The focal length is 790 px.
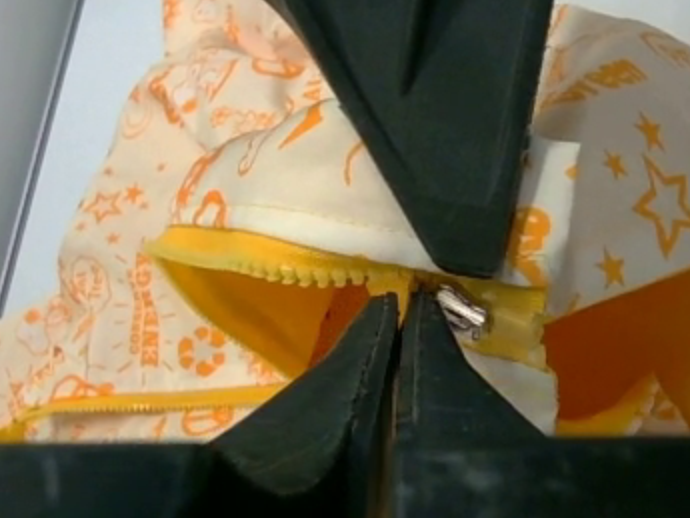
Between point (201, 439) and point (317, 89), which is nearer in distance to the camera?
point (317, 89)

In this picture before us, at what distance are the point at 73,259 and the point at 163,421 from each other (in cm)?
13.6

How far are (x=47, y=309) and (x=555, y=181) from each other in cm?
56.0

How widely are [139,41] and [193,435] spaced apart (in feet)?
1.192

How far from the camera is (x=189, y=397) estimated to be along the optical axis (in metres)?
0.495

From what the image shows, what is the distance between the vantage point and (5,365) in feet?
2.108

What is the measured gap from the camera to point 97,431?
0.520 meters

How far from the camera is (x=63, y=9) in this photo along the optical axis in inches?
32.71

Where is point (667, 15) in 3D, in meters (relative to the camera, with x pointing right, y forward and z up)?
(0.157, 0.362, 0.119)

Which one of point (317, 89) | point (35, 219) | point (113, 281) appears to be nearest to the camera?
point (317, 89)

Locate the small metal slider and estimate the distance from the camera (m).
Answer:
[467, 317], 0.150 m

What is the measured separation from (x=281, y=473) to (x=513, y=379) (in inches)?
3.58

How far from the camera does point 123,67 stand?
27.16 inches

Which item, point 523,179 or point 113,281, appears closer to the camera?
point 523,179

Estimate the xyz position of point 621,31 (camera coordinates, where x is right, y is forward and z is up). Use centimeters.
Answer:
(8.7, 23.7, 7.2)

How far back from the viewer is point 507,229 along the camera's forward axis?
5.39 inches

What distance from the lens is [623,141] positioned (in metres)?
0.204

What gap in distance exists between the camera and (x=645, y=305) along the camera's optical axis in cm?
32.7
